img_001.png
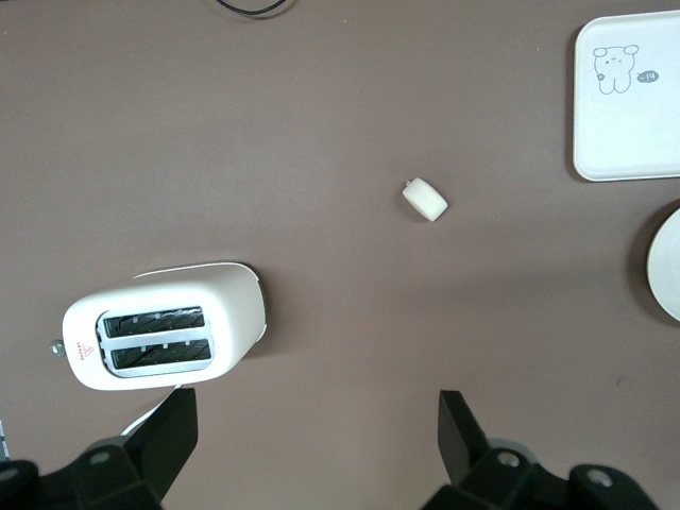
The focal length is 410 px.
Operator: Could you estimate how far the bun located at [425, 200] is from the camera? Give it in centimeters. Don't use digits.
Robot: Fifty-nine centimetres.
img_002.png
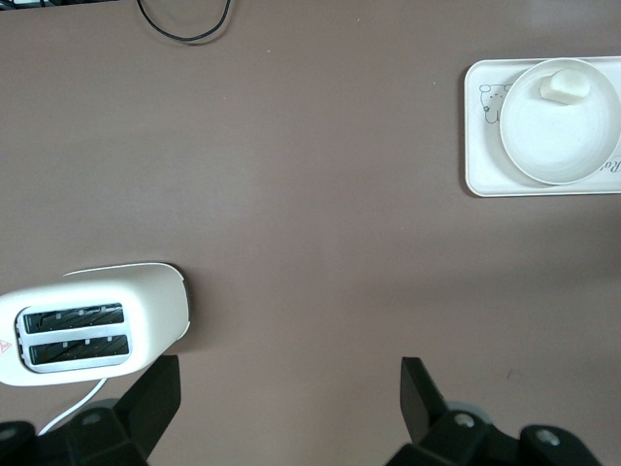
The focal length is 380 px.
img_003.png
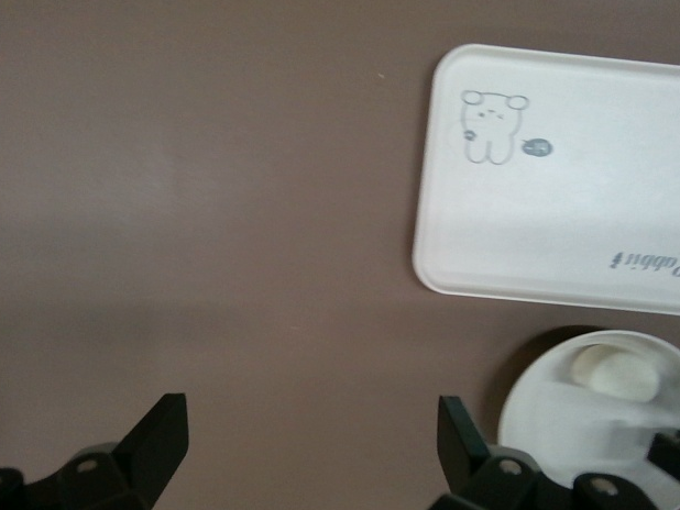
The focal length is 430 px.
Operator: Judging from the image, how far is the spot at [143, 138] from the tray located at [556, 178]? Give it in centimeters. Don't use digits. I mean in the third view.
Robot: Thirty-eight centimetres.
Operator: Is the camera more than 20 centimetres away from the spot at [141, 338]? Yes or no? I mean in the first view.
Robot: Yes.
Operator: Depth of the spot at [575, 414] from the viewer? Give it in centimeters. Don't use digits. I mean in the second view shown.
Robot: Sixty-six centimetres.
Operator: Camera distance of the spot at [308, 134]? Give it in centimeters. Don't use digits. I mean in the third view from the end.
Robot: Sixty-two centimetres.
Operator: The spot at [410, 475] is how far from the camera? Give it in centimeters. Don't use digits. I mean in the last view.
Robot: Forty-two centimetres.
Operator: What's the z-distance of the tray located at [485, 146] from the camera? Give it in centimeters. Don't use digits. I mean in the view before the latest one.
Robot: Sixty-two centimetres.
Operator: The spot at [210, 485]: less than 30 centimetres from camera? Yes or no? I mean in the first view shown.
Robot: No.
